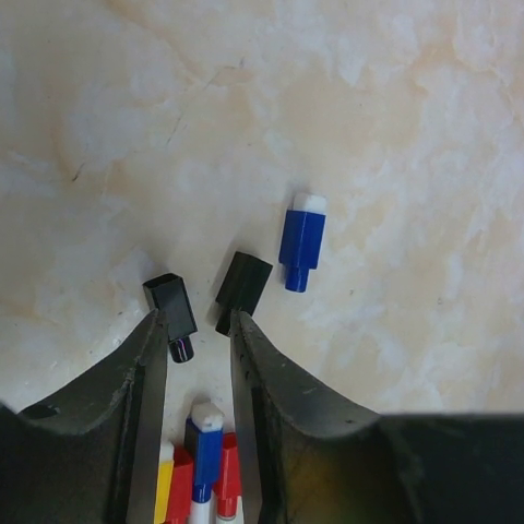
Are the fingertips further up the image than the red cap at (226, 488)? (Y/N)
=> Y
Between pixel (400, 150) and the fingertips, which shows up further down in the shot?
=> the fingertips
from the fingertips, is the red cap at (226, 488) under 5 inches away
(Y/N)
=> Y
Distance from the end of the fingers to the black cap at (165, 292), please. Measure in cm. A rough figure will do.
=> 3 centimeters
